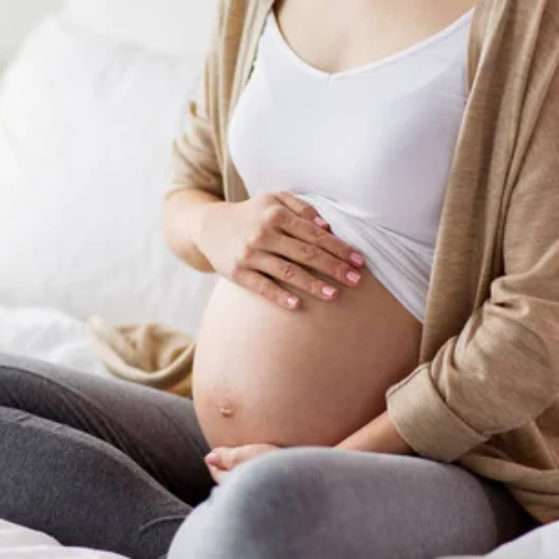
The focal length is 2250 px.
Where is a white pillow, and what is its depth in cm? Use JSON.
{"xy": [77, 186], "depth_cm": 288.8}
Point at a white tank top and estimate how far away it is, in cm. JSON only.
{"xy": [361, 146], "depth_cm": 212.0}
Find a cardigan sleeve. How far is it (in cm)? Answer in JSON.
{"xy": [534, 257], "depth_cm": 202.1}
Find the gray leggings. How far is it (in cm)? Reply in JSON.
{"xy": [168, 483], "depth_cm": 228.6}
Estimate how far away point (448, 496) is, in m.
2.011
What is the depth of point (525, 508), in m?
2.102
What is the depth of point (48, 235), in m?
2.873
